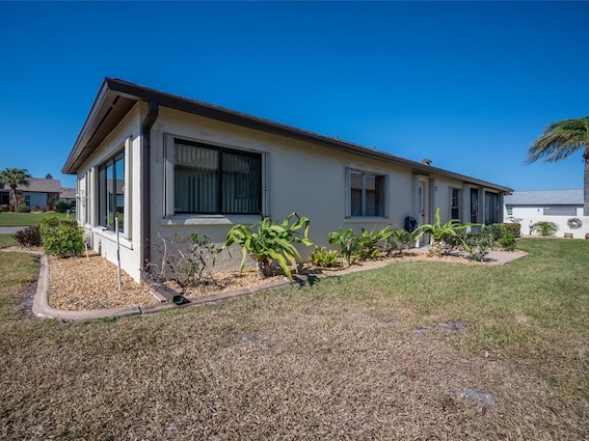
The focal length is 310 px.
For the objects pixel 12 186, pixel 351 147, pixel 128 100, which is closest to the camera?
pixel 128 100

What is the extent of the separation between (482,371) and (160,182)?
476 cm

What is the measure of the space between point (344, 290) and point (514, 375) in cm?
264

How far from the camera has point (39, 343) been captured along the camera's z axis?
9.08 feet

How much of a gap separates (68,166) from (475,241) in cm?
1418

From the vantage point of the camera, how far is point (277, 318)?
12.2ft

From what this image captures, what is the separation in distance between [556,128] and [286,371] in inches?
1087

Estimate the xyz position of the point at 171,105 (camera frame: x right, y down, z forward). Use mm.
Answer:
(-1894, -1775, 4668)

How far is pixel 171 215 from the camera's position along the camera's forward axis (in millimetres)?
5059

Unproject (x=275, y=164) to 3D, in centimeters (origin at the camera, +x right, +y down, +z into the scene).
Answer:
(-41, -120, 663)

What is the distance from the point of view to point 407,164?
988 centimetres

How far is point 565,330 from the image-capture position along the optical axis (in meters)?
3.52

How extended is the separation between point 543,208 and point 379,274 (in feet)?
141

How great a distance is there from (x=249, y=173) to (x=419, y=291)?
383cm

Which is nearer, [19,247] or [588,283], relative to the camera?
[588,283]

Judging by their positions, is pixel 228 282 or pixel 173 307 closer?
pixel 173 307

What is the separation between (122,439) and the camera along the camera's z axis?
67.0 inches

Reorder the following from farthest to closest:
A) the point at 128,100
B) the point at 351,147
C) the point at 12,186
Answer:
the point at 12,186 > the point at 351,147 > the point at 128,100

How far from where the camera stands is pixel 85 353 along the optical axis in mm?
2631

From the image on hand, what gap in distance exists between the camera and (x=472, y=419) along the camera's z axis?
200cm

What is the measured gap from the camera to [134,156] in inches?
196

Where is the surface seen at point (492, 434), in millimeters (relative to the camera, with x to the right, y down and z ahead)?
(1164, 1261, 1883)

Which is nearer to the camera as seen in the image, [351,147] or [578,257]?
[351,147]
